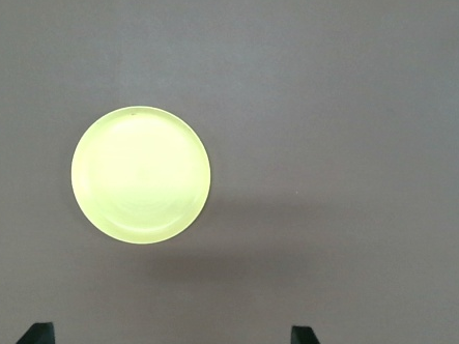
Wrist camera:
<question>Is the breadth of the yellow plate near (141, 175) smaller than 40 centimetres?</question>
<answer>yes</answer>
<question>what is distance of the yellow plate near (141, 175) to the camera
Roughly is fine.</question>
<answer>0.55 metres</answer>
